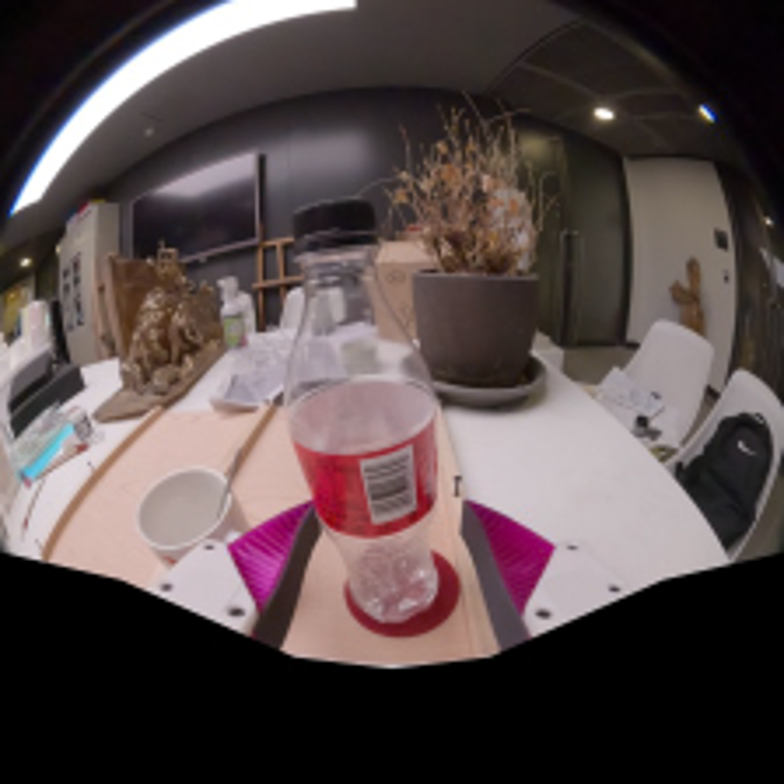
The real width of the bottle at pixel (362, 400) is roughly 5.5 centimetres.
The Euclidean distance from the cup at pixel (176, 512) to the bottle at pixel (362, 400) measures 22.5 centimetres.
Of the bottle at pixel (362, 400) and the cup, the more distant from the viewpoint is the cup.
